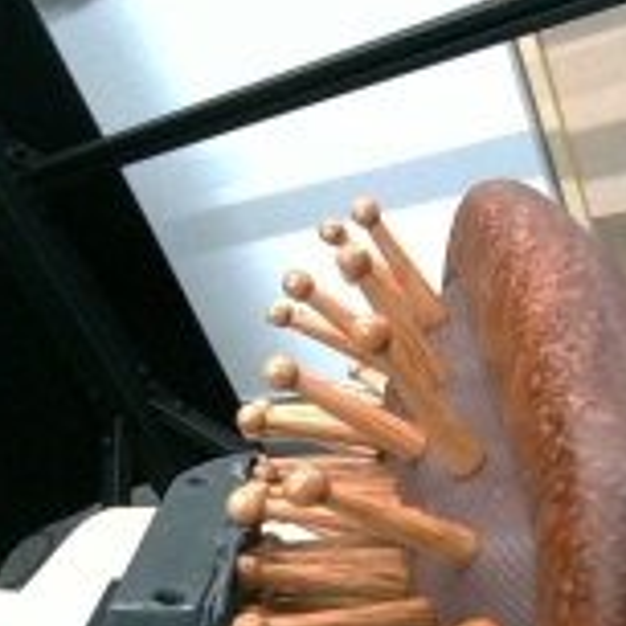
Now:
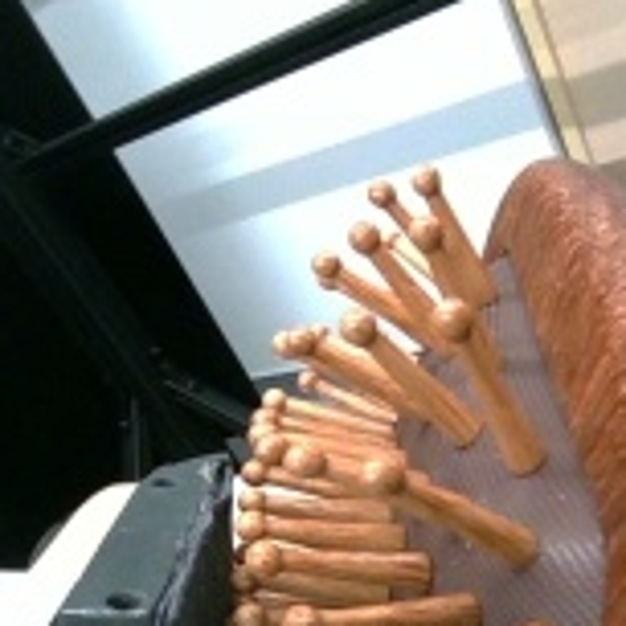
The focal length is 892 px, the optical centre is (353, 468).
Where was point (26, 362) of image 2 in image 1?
[12, 372]
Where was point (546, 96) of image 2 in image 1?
[547, 147]
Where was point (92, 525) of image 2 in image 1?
[90, 548]
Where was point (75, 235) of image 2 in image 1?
[72, 249]
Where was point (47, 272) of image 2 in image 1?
[40, 284]
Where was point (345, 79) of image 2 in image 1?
[352, 116]
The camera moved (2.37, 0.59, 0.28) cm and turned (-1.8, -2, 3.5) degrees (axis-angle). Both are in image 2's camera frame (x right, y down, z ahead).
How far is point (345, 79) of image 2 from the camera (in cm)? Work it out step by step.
In image 1: (352, 116)
Lens distortion: small
Corrected for the turn = (352, 116) rotated by (1.8, 2, -3.5) degrees = (361, 83)
Parallax in x = 361 - 345 = 16 px
Pixels from centre = 361 - 353 = 8 px
Depth = (focal length × move right - pixels from centre × move ahead) / parallax = (892 × 2.37 - 8 × 0.28) / 16 = (2114.04 - 2.24) / 16 = 2111.8 / 16 = 132.0 cm
